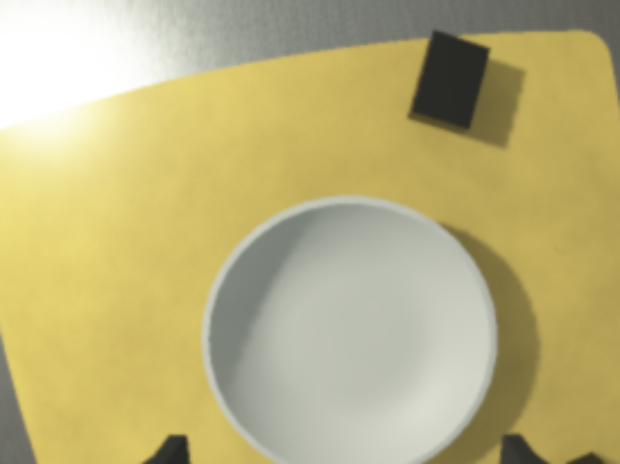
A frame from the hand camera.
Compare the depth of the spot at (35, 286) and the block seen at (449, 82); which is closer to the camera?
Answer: block seen at (449, 82)
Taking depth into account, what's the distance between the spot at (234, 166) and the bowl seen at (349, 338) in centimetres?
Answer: 8.9
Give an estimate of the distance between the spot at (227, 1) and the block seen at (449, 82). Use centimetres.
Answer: 10.5
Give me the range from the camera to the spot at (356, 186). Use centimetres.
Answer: 22.6
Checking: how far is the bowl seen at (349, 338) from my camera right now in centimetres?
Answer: 22.5
